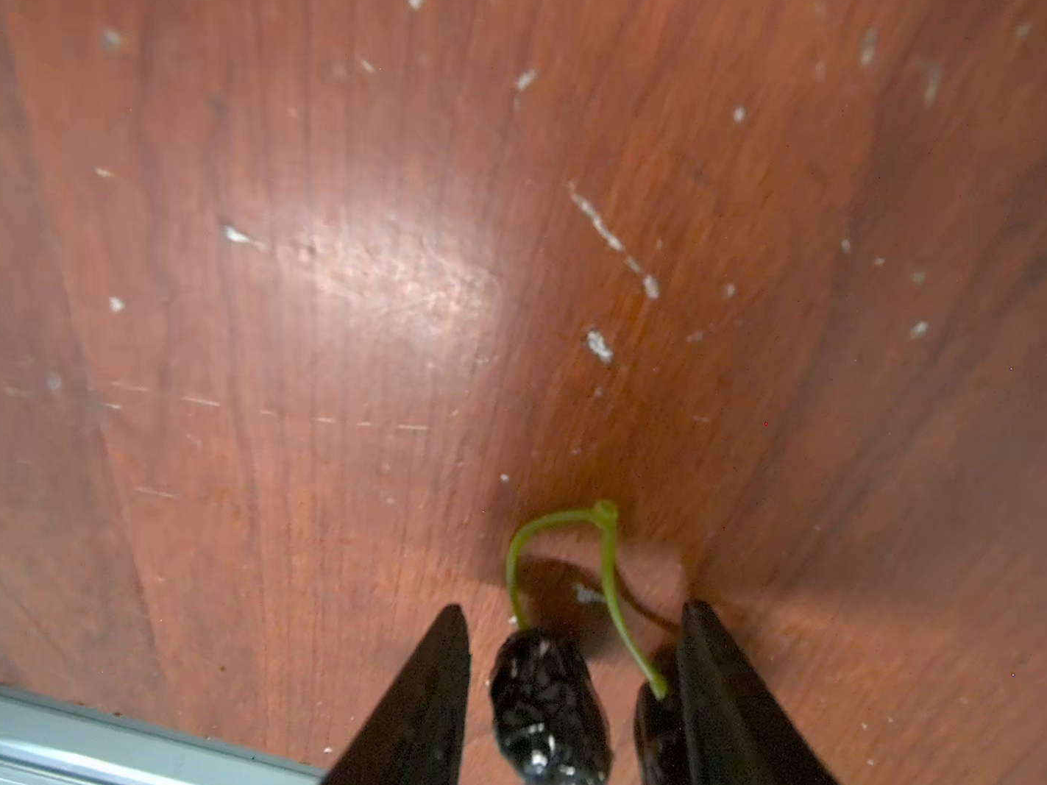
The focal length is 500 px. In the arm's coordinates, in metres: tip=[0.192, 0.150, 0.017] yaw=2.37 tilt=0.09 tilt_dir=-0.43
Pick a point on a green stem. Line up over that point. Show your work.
Green stem: at (600, 517)
Spot straight below the gripper: (574, 583)
Offset right in the picture ≈ 0.005 m
Offset up in the picture ≈ 0.018 m
Picture right, in the arm's axes = (cos(yaw), sin(yaw)) = (cos(2.37), sin(2.37)) = (-0.717, 0.697)
Picture up, in the arm's axes = (-sin(yaw), cos(yaw)) = (-0.697, -0.717)
Move = offset right × picture right + offset up × picture up = 0.005 × (-0.717, 0.697) + 0.018 × (-0.697, -0.717) = (-0.016, -0.009) m
Goal = tip + move = (0.192, 0.150) + (-0.016, -0.009) = (0.176, 0.141) m
Distance to move = √((-0.016)² + (-0.009)²) = 0.018 m
Already lined up (within 0.02 m)? 0.018 < 0.02, so yes
